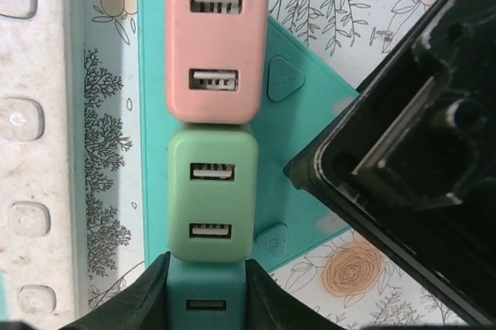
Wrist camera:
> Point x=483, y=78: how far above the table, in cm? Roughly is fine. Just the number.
13
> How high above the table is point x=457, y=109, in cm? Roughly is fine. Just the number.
13
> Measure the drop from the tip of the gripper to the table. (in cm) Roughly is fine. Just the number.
5
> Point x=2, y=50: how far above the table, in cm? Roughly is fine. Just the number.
3
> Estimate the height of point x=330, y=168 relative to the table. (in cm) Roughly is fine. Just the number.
12
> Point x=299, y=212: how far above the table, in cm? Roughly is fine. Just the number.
5
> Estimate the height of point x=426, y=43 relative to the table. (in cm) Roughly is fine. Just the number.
12
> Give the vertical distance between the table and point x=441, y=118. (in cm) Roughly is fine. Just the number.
13
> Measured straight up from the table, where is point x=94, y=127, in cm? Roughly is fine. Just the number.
0
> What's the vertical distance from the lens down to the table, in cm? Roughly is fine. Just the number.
18
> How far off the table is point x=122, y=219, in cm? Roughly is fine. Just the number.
0
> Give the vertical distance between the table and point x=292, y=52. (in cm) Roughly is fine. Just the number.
4
